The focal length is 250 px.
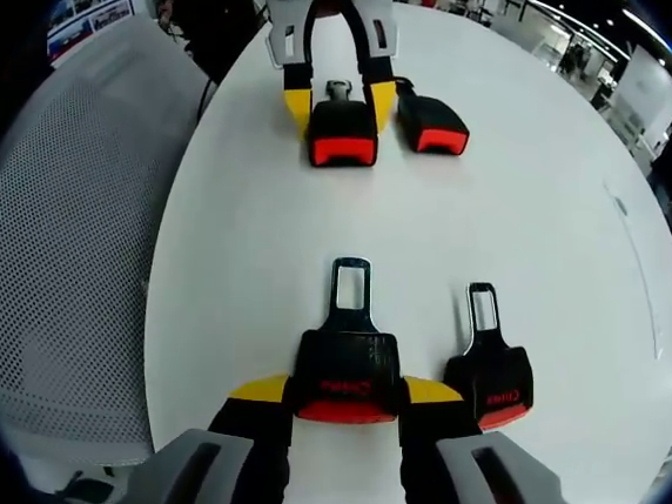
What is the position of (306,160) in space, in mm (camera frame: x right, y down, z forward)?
(-25, -78, 201)

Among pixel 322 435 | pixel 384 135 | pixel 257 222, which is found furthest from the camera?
pixel 384 135

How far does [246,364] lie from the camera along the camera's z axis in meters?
0.134

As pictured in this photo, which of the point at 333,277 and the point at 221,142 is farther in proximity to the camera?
the point at 221,142

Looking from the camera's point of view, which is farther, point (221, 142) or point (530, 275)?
point (221, 142)

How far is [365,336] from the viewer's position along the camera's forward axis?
119mm

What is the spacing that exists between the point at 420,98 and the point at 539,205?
0.162 metres

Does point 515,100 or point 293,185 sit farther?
point 515,100

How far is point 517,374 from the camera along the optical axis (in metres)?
0.097

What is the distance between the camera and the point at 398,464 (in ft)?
0.352

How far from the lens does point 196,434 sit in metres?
0.051

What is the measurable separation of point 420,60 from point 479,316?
416 millimetres

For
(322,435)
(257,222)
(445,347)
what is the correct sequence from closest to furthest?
(322,435)
(445,347)
(257,222)

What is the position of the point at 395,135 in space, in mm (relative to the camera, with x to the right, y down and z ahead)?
(56, -111, 216)

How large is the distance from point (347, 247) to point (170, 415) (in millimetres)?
174

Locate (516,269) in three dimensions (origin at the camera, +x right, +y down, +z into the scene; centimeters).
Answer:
(14.3, 1.3, 16.0)

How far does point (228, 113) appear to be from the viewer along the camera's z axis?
240 millimetres

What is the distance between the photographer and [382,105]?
182 mm

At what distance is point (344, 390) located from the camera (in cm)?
10.2

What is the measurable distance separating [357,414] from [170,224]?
0.638 feet

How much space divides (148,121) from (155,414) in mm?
289

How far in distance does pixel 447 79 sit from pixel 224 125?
32.3 cm

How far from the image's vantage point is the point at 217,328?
5.62 inches
